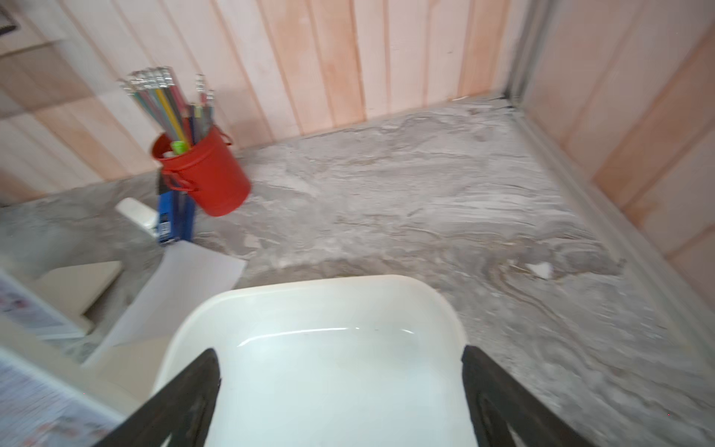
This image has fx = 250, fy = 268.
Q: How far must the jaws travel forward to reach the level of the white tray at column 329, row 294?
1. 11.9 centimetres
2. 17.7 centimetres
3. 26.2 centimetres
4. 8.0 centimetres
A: 1
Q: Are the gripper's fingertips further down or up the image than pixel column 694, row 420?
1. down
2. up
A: 2
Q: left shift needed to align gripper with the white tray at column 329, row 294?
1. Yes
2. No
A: 1
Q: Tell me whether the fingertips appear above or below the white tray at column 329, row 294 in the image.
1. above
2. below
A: 2
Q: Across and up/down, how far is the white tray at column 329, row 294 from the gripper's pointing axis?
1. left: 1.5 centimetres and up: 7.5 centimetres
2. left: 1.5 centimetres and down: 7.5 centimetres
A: 2
